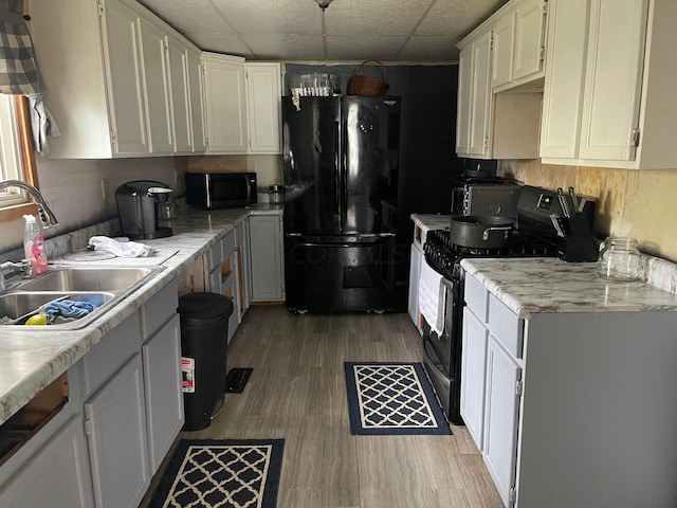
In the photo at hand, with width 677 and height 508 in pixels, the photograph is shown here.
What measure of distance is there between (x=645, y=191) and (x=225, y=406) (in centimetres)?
234

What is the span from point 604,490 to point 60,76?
2.85 m

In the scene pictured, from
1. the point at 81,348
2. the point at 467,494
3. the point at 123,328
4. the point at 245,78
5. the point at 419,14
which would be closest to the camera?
the point at 81,348

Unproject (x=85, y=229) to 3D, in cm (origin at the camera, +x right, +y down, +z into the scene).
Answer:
(-135, -13, 266)

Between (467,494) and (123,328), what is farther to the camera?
(467,494)

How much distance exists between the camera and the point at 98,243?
8.18 ft

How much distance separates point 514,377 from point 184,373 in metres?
1.56

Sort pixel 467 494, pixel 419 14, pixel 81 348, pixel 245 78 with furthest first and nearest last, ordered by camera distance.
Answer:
pixel 245 78
pixel 419 14
pixel 467 494
pixel 81 348

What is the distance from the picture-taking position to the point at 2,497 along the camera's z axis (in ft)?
3.44

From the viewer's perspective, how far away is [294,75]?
4.29 meters

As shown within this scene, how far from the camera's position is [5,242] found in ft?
6.95

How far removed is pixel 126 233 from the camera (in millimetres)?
2918

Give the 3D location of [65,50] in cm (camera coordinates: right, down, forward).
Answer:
(-126, -94, 231)

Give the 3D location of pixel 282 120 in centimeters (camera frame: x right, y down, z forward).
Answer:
(-45, -109, 405)

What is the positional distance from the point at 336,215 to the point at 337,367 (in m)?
1.37

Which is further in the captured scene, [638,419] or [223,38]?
[223,38]

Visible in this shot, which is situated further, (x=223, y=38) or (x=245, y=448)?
(x=223, y=38)

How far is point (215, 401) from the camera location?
2.66 meters

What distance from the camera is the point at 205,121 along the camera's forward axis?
165 inches

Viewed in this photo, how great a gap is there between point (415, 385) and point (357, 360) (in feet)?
1.69

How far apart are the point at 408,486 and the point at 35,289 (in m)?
1.73

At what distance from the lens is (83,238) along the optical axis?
2.62 meters

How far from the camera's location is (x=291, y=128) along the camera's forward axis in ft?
13.3
